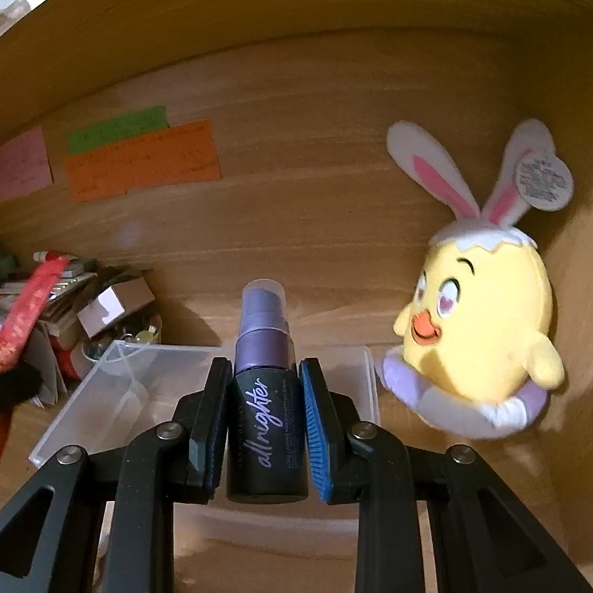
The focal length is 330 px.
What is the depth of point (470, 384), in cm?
19.5
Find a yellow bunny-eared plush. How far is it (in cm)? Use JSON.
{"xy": [473, 327], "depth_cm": 19.8}
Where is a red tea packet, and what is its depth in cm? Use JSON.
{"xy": [2, 351], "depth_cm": 14.1}
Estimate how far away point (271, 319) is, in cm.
12.8
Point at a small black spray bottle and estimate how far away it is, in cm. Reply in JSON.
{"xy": [266, 466], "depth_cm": 8.6}
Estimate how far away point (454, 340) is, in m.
0.21
